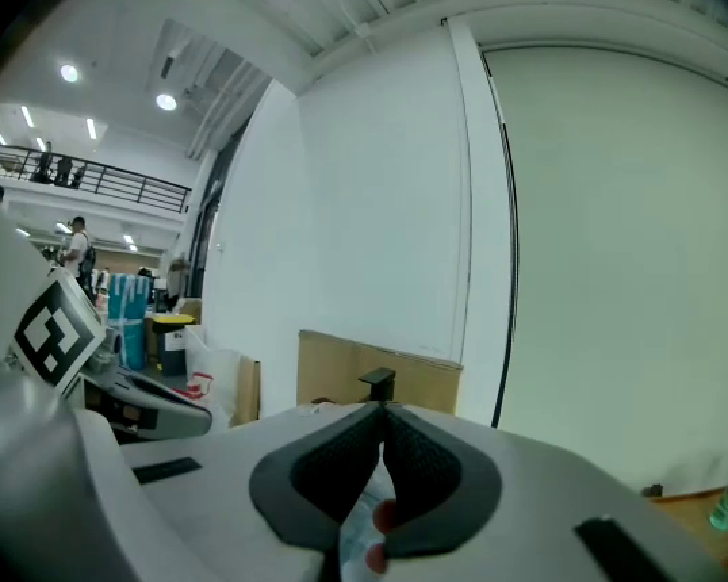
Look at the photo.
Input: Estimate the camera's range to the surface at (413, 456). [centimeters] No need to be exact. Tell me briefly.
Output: Its depth is about 7 cm.
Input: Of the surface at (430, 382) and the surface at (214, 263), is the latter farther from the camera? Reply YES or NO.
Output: YES
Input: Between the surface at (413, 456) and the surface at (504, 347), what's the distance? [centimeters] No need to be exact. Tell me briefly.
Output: Best guess: 42 cm.
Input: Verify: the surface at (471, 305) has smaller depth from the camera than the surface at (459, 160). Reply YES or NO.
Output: YES
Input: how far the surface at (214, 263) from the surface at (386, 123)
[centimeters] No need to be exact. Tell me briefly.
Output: About 185 cm.
